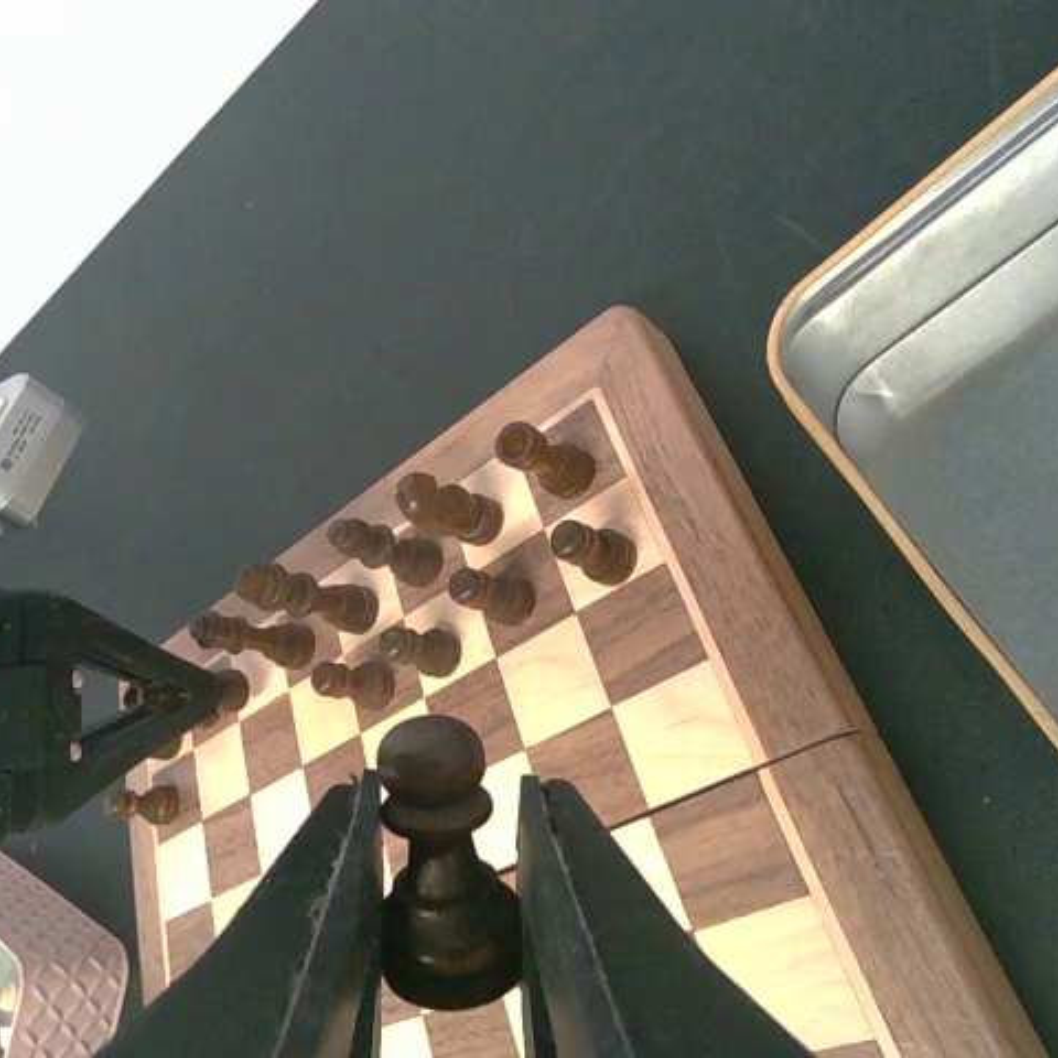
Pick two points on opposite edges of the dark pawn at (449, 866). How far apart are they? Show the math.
True size ≈ 2.9 cm
Edges: (445, 714), (453, 1007)
Apparent size = √((453 - 445)² + (1007 - 714)²) = 293 px
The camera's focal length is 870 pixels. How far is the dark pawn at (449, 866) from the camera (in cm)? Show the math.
Depth = focal length × true size / apparent size = 870 × 2.9 / 293 = 8.6 cm
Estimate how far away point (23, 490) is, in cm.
24.8
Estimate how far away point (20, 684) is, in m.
0.229
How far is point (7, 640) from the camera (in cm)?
22.3
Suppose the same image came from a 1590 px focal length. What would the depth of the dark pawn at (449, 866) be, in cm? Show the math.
Depth = focal length × true size / apparent size = 1590 × 2.9 / 293 = 15.7 cm
